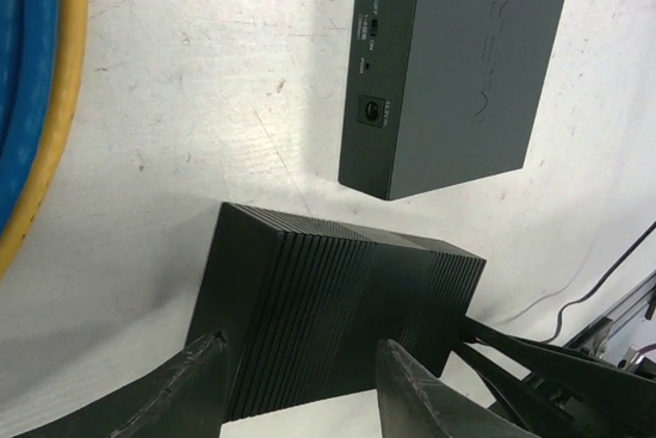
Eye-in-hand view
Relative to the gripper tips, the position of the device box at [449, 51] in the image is higher.
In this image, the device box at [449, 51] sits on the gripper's right.
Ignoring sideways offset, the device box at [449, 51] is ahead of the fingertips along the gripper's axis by 3.6 in.
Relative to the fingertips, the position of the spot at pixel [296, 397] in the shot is lower.
